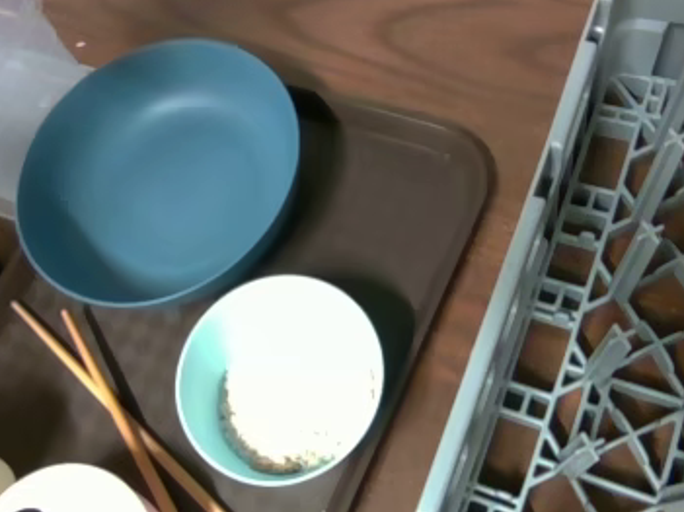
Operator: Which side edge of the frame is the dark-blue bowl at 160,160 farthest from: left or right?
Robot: right
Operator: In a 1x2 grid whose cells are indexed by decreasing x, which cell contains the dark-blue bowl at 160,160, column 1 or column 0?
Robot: column 1
